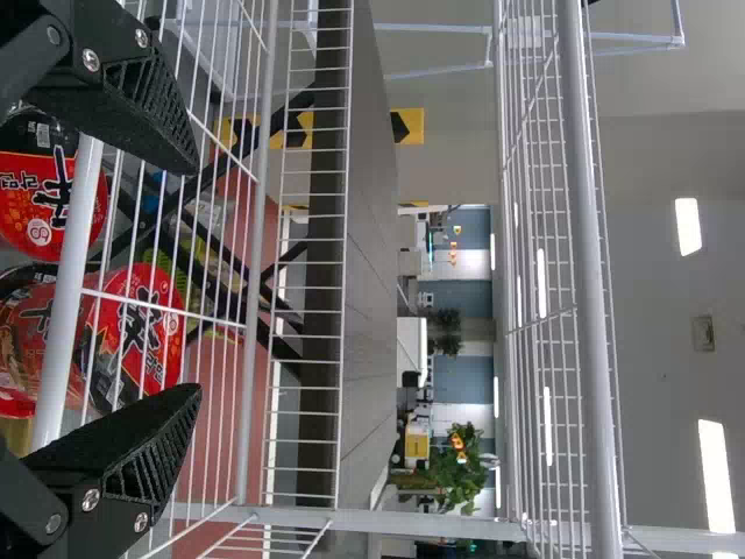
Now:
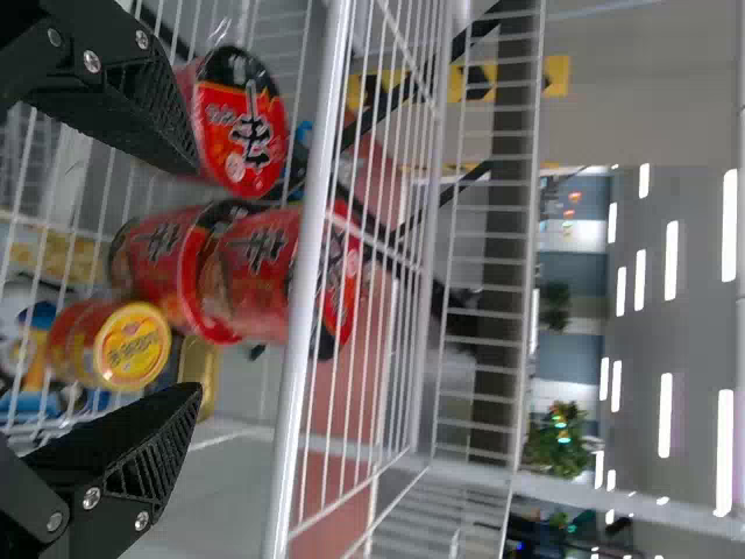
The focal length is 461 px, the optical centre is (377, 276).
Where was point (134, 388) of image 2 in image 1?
hidden
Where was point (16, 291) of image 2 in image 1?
out of view
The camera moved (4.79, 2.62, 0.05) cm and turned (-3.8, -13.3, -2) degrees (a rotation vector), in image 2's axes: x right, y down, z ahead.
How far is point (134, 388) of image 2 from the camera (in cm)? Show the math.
In image 1: hidden, so can't triangulate
Depth by eye ≈ 37.9 cm
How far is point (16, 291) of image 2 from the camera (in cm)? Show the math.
In image 1: out of view, so can't triangulate
Depth by eye ≈ 46.6 cm
